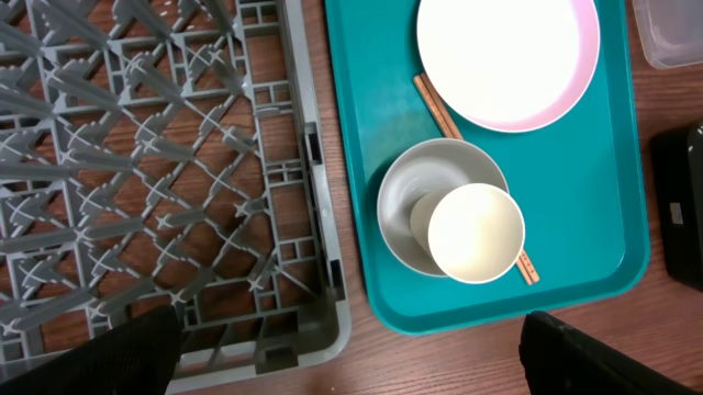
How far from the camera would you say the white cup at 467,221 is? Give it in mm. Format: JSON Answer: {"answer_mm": 268}
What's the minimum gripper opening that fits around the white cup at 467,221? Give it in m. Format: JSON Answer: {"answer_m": 0.080}
